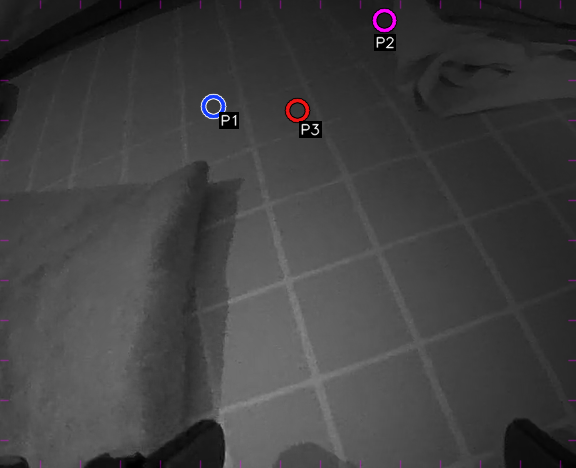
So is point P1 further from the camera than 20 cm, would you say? yes
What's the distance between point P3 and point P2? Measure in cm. Roughly 11.0 cm in a straight line.
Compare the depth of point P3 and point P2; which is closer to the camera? That would be point P3.
